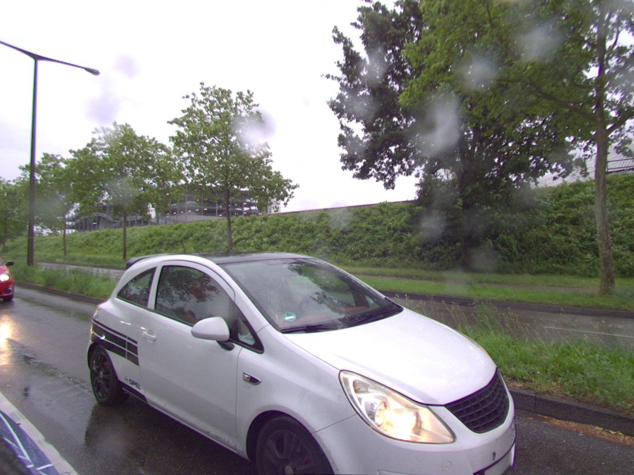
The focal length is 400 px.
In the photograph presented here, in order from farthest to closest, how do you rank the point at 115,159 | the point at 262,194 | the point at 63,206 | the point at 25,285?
the point at 63,206, the point at 115,159, the point at 262,194, the point at 25,285

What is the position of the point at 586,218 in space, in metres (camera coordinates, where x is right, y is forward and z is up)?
(16.15, 23.29, 1.13)

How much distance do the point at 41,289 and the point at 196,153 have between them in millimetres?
12699

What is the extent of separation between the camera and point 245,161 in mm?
21187

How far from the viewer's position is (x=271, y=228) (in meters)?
42.1

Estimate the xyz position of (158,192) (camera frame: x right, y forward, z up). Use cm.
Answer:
(-1328, 3349, 363)

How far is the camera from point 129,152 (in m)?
31.7

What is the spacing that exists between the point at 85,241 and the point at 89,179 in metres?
57.6

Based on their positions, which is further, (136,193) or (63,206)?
(63,206)

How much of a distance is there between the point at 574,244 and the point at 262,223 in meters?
32.4

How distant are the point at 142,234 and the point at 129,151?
39.5 metres

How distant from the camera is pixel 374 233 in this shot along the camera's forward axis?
33.8m

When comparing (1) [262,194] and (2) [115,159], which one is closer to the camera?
(1) [262,194]

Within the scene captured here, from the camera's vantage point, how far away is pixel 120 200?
34.0m

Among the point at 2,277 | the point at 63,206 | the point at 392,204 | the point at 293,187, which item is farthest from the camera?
the point at 63,206

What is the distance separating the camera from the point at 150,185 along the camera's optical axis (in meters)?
32.6

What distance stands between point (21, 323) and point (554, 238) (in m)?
24.9

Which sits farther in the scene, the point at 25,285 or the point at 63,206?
the point at 63,206

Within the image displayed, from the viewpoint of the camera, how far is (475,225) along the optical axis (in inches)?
850

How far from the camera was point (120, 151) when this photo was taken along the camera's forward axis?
3091 cm

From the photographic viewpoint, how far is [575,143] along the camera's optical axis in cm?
1613

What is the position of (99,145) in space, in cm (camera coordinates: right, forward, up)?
(-1839, 3381, 753)

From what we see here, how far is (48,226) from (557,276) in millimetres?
61429
